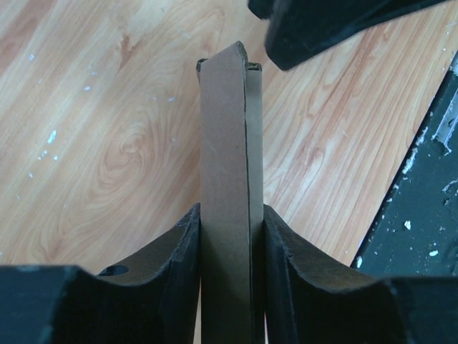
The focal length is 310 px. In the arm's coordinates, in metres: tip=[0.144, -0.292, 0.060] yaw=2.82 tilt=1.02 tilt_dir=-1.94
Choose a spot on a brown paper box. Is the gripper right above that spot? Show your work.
Brown paper box: pixel (230, 77)
Going straight down, the gripper lands at: (231, 211)
Error right in the image ≈ -0.004 m
Error up in the image ≈ 0.049 m
Image right, in the arm's axes = (cos(yaw), sin(yaw)) = (cos(2.82), sin(2.82)) = (-0.949, 0.316)
Image up, in the arm's axes = (-sin(yaw), cos(yaw)) = (-0.316, -0.949)
Move = error right × image right + error up × image up = -0.004 × (-0.949, 0.316) + 0.049 × (-0.316, -0.949) = (-0.012, -0.048) m
Target = tip + move = (0.144, -0.292) + (-0.012, -0.048) = (0.132, -0.340) m
Distance to move = √((-0.012)² + (-0.048)²) = 0.049 m
Lined up (within 0.02 m)? 0.049 ≥ 0.02, so no
